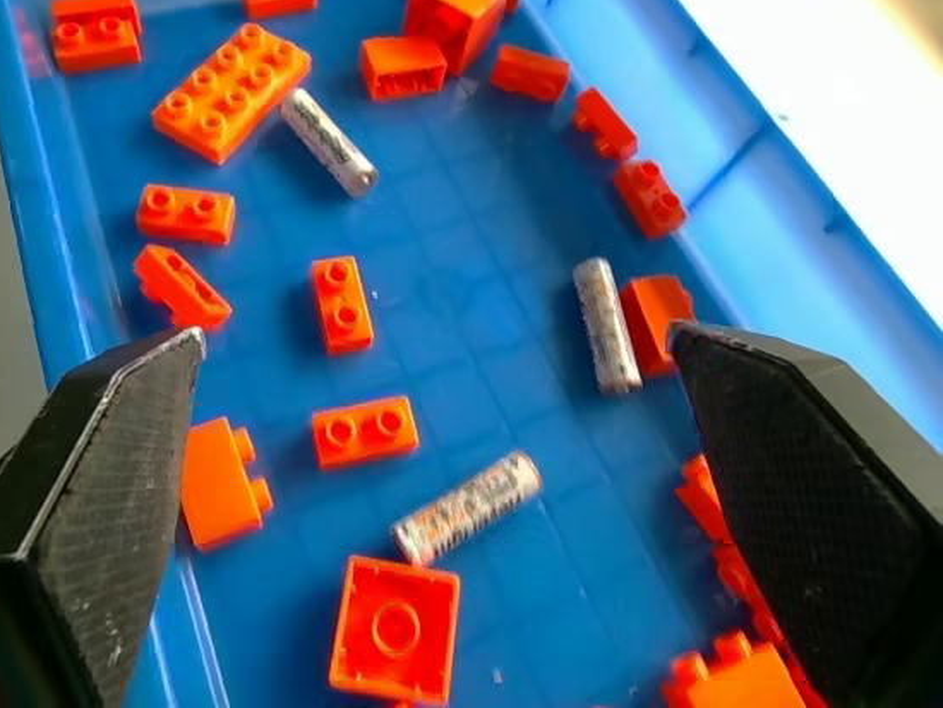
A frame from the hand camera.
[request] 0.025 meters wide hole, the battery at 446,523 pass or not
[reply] yes
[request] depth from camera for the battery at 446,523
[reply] 0.188 meters
